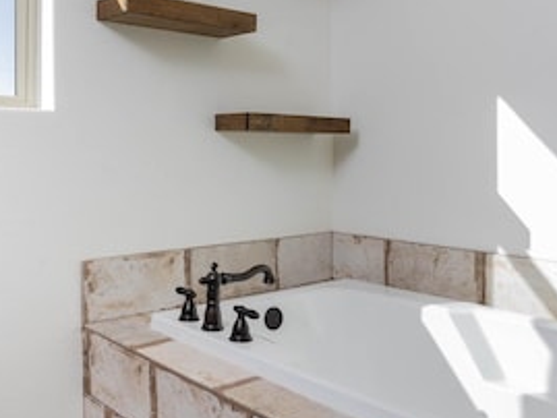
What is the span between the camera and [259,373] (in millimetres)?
1538

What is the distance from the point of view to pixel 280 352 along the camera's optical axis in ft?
6.94

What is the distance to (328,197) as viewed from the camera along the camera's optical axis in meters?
2.68

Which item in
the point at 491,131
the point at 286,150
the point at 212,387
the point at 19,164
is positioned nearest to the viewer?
the point at 212,387

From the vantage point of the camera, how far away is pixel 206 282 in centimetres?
198

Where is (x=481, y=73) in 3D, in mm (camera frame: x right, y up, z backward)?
(665, 450, -2132)

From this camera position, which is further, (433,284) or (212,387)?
(433,284)

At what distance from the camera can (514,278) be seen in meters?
2.09

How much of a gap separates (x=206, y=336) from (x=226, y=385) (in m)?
0.32

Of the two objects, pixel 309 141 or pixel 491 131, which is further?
pixel 309 141

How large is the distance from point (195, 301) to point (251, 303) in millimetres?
206

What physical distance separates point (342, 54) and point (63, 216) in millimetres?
1299

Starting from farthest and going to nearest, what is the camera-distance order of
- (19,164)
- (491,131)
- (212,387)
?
(491,131), (19,164), (212,387)

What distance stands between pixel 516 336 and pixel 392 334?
0.41 meters

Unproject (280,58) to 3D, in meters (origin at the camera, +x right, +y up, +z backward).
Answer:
(0.01, 0.58, -2.44)

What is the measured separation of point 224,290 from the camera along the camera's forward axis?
2.32 m

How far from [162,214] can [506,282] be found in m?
1.12

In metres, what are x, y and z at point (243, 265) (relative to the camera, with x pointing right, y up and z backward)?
(-0.13, -0.20, -2.36)

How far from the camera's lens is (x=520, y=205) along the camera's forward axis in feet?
6.77

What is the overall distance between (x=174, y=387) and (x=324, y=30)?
1603mm

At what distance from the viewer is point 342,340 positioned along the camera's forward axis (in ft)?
7.53

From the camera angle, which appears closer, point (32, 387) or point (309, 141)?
point (32, 387)

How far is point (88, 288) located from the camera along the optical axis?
6.43 feet
